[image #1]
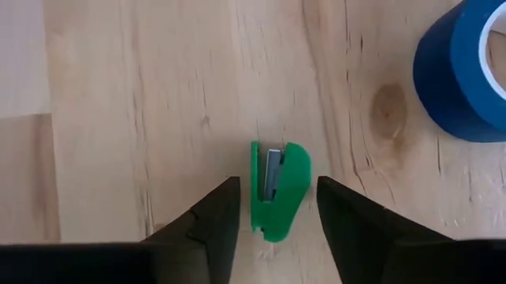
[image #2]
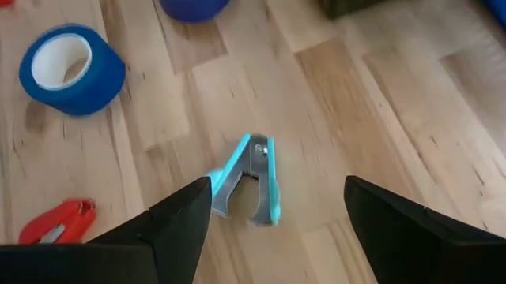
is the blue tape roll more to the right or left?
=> Left.
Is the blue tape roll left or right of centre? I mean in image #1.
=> Right.
